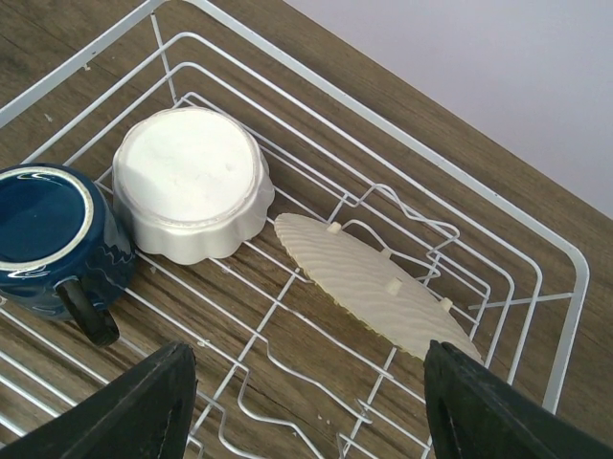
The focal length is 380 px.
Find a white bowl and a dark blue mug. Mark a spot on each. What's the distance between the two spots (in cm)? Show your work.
White bowl: pixel (194, 191), depth: about 29.4 cm
Dark blue mug: pixel (67, 251), depth: about 21.6 cm
Offset in the image plane: about 6.7 cm
Depth offset = 29.4 - 21.6 = 7.8 cm
Distance = sqrt(offset in the image plane^2 + depth offset^2) = sqrt(6.7^2 + 7.8^2) = 10.3 cm
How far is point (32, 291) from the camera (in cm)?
21.6
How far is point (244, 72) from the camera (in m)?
0.425
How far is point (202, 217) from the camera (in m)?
0.287
